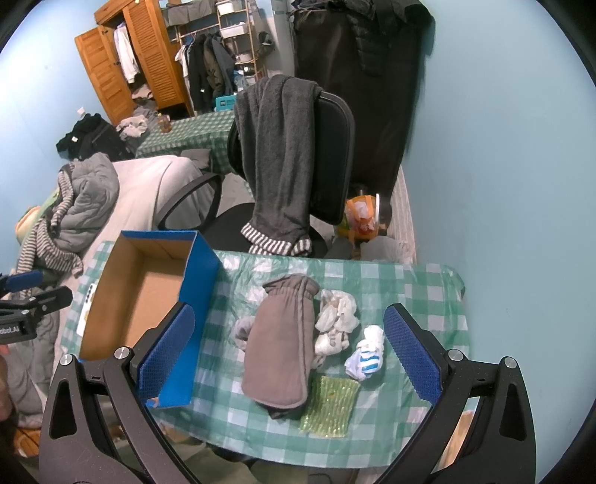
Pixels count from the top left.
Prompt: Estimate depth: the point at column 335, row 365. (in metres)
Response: 0.339 metres.

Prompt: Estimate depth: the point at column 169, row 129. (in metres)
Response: 1.700 metres.

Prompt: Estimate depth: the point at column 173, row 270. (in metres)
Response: 0.476 metres.

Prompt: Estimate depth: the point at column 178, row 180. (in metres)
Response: 1.181 metres.

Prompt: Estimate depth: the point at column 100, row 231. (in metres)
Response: 0.961 metres.

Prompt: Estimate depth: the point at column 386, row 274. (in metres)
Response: 0.415 metres.

